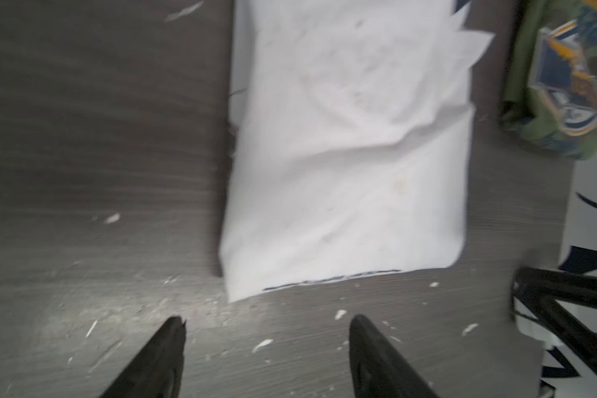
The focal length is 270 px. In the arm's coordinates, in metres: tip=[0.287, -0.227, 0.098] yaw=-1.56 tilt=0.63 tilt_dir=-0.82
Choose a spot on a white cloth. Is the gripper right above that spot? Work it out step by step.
White cloth: pixel (346, 203)
Spot straight below the gripper: (196, 262)
Error right in the picture ~ 0.089 m
Error up in the picture ~ 0.033 m
Picture right, in the arm's axes = (cos(yaw), sin(yaw)) = (cos(-1.56), sin(-1.56)) = (0.011, -1.000)
Picture up, in the arm's axes = (-sin(yaw), cos(yaw)) = (1.000, 0.011)
Move = error right * picture right + error up * picture up = 0.089 * (0.011, -1.000) + 0.033 * (1.000, 0.011) = (0.034, -0.089) m
Target = tip + move = (0.287, -0.227) + (0.034, -0.089) = (0.321, -0.316) m
Length of the move = sqrt(0.034**2 + (-0.089)**2) = 0.095 m
Lined up (within 0.02 m)? 0.095 >= 0.02, so no
